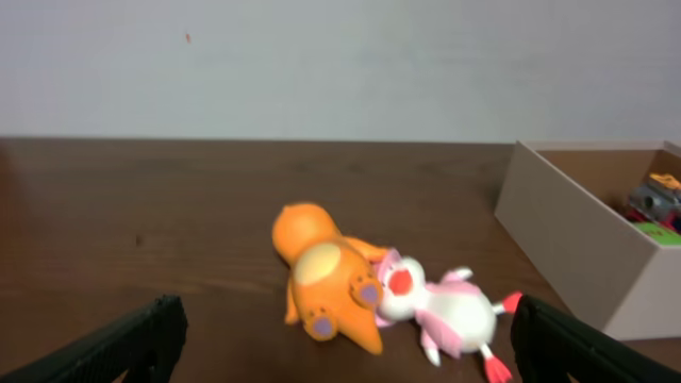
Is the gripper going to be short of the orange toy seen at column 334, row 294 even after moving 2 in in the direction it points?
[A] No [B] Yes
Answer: [B] Yes
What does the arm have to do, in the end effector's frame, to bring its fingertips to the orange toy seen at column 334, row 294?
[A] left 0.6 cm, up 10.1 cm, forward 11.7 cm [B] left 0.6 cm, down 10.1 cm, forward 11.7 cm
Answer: [B] left 0.6 cm, down 10.1 cm, forward 11.7 cm
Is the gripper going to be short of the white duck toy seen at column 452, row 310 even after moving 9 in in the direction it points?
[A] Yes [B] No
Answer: [B] No
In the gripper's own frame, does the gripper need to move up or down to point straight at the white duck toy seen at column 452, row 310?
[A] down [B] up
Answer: [A] down
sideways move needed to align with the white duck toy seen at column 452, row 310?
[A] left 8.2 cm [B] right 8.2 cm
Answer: [B] right 8.2 cm
